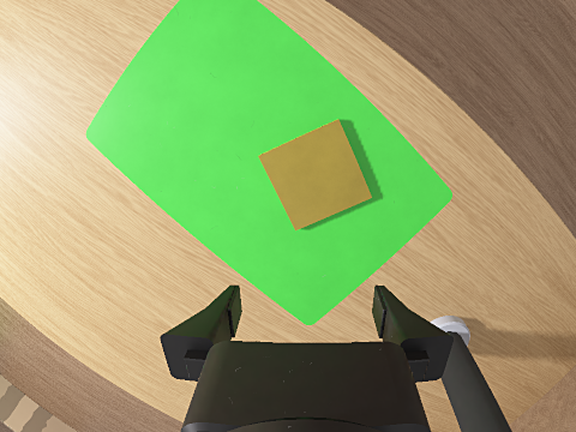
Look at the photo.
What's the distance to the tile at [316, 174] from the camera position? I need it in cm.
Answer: 41.2
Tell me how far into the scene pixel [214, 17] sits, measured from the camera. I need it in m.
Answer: 0.360
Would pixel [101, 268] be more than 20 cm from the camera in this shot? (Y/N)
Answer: Y.
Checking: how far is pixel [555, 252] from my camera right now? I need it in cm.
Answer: 43.9
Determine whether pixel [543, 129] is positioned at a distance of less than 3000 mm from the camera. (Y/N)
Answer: Y.
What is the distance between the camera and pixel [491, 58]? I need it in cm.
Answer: 105.4
